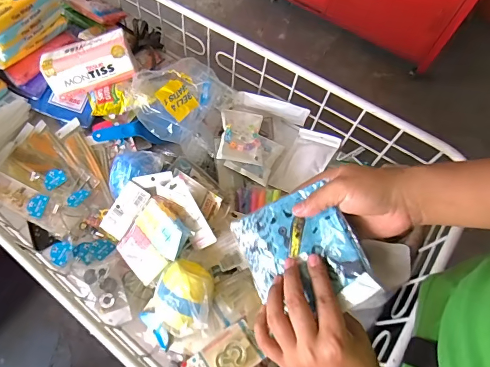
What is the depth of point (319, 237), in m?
0.402
